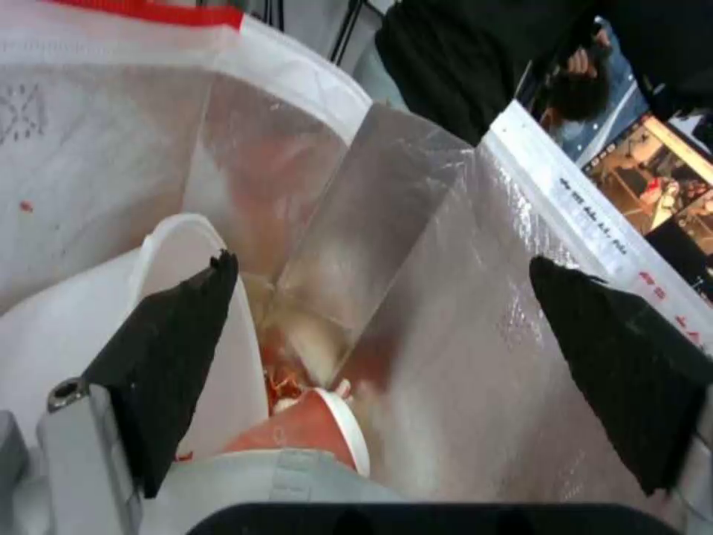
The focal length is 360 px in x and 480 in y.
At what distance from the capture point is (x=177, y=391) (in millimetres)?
85

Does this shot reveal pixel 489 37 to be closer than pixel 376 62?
Yes

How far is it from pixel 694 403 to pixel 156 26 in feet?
0.779

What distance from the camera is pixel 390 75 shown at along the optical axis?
81.3cm

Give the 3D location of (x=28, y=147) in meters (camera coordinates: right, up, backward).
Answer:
(-0.167, 0.046, -0.181)

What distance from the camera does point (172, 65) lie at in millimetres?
200

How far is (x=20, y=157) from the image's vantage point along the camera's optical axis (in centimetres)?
18.0

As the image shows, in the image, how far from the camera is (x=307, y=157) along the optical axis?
257 millimetres

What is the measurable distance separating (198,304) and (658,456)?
4.39 inches

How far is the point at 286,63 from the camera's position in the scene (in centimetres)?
22.0

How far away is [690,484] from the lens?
0.071m

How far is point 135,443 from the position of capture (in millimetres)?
72

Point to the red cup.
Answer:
(313, 427)

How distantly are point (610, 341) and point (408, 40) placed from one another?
79.0 cm

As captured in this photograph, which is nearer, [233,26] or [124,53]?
[124,53]

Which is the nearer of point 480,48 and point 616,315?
point 616,315

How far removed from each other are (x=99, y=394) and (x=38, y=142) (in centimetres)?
17.7

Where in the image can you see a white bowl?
(178, 244)

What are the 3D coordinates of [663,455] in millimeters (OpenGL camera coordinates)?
(65, -30, -76)
